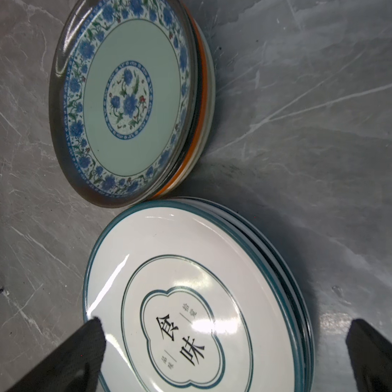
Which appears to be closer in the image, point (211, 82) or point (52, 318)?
point (211, 82)

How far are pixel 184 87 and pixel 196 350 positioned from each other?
170 mm

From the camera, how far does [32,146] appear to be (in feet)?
1.04

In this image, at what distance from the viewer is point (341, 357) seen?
143 mm

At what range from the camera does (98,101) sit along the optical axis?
0.685 ft

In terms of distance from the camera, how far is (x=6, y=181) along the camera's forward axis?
0.36 m

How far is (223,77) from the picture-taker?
0.18 m

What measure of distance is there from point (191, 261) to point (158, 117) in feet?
0.32

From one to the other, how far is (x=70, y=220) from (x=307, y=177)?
0.25 m

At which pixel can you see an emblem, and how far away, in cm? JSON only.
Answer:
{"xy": [190, 320], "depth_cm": 17.7}

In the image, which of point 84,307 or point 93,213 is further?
point 93,213

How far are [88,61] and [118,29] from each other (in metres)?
0.04

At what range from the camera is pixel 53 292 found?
0.32 metres

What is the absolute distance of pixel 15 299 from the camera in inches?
14.36

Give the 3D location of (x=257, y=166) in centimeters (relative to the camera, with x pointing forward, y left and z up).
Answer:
(16.6, -4.5, 2.0)

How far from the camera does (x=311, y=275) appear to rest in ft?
0.49

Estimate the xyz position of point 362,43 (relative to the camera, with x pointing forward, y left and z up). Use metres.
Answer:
(0.127, -0.098, 0.084)
